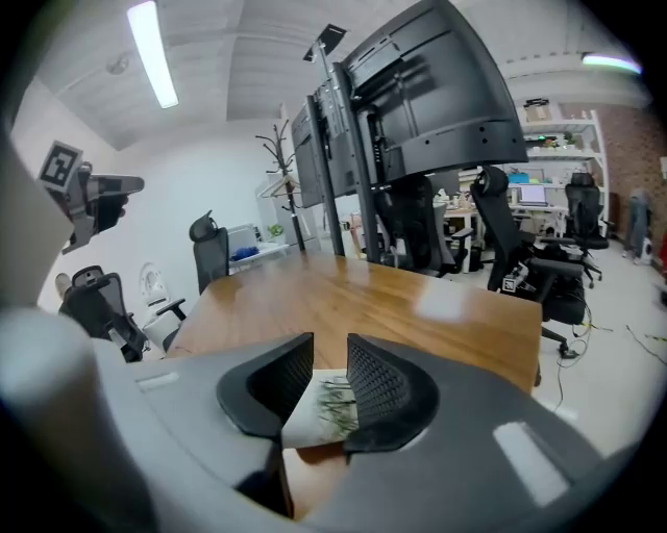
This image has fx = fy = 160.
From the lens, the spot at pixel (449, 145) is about 11.1 inches away.
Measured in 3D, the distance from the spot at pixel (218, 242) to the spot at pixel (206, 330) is 30.4 inches.
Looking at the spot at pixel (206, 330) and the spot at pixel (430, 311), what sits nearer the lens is the spot at pixel (430, 311).
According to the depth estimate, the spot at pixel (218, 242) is 33.5 inches from the camera.
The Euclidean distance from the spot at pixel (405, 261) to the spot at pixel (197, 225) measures 50.7 inches.
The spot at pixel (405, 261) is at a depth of 25.3 inches.
